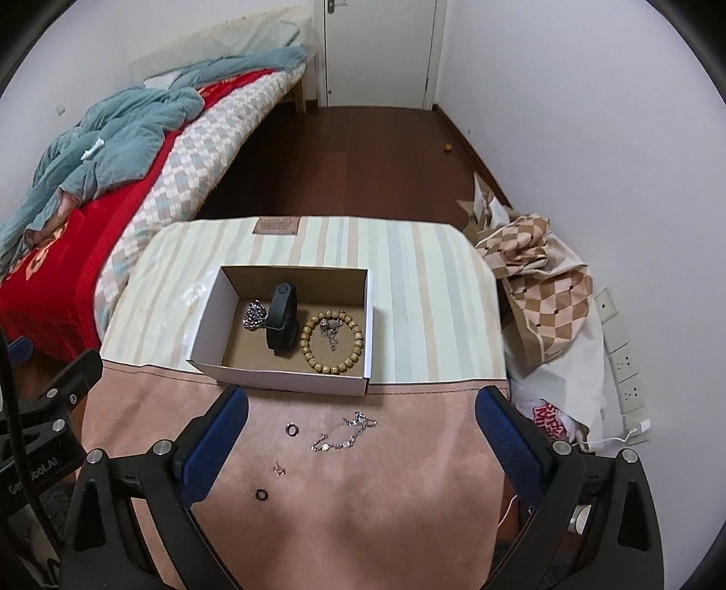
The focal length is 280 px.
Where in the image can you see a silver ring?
(291, 428)

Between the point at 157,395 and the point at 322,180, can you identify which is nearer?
the point at 157,395

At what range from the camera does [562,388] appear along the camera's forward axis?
0.552m

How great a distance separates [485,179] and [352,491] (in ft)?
5.029

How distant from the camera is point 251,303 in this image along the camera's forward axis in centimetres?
34.6

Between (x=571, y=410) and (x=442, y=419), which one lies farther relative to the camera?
(x=571, y=410)

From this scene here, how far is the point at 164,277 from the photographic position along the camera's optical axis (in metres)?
0.376

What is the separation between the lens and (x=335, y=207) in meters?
1.151

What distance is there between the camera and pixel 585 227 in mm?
644

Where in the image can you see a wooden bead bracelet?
(332, 335)

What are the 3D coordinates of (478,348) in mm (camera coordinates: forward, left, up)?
(330, -148, -51)

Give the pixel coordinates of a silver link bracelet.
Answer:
(344, 435)

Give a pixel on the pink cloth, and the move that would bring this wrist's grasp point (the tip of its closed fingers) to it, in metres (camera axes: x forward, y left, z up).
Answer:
(363, 513), offset (0.101, -0.002, -0.174)

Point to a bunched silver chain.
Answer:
(255, 315)

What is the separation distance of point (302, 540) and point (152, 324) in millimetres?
352

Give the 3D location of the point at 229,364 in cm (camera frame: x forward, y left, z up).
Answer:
(31.0, 16.0, -6.9)

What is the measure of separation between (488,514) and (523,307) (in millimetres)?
566

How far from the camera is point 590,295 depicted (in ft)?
1.809

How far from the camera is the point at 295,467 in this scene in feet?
0.835

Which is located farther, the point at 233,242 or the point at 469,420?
the point at 233,242

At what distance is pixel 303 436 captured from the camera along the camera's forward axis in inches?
10.75

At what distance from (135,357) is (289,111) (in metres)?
2.270

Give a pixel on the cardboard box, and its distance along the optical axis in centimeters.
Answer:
(291, 379), 25.2 centimeters
